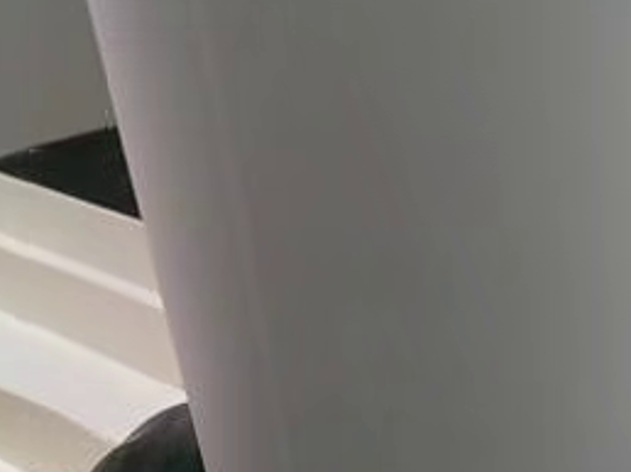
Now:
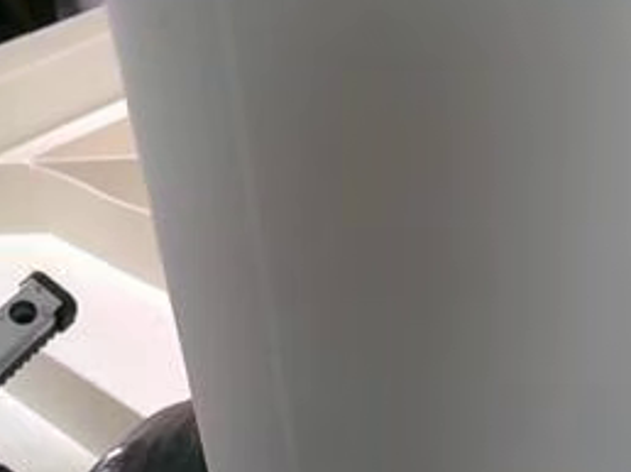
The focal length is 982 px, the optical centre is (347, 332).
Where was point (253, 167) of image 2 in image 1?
moved
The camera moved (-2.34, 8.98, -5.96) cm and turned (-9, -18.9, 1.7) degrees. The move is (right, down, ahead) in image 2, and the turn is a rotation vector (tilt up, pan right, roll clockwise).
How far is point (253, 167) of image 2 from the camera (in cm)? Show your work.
In image 1: it moved, so can't triangulate
Depth by eye ≈ 5.7 cm
